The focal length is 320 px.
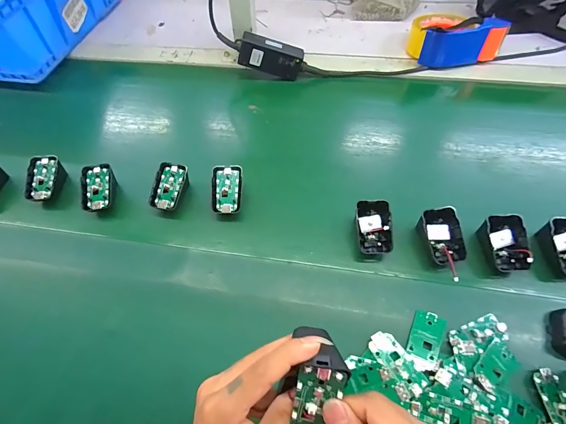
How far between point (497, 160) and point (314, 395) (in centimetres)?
47.1

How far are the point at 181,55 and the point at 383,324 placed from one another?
63.7cm

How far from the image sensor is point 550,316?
0.38 metres

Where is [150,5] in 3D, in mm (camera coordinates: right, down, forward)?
(-342, -526, 791)

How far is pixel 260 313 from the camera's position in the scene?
0.39 m

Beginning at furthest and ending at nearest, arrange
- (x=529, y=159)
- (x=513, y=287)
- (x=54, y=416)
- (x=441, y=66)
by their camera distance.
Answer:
(x=441, y=66) > (x=529, y=159) > (x=513, y=287) > (x=54, y=416)

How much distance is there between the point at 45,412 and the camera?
12.65 inches

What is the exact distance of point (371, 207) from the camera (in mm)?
422

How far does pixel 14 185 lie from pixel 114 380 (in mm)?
370

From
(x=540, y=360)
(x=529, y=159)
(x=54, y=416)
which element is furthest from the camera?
(x=529, y=159)

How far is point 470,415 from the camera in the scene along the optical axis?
30.8 centimetres

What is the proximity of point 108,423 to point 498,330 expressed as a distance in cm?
43.3

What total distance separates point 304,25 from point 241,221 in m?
0.52

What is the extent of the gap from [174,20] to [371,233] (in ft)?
2.29

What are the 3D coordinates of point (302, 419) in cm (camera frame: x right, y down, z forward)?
(1.3, 14.5, 22.3)

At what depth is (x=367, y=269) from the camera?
0.42 metres

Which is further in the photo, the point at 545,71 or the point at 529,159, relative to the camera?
the point at 545,71

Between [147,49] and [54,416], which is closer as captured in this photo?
[54,416]

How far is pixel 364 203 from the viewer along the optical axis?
42.1 centimetres

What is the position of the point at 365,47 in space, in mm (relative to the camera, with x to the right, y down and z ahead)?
(168, -338, 667)

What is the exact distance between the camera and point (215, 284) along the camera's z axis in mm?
395

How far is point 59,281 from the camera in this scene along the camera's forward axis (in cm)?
38.4

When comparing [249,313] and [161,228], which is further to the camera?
[161,228]
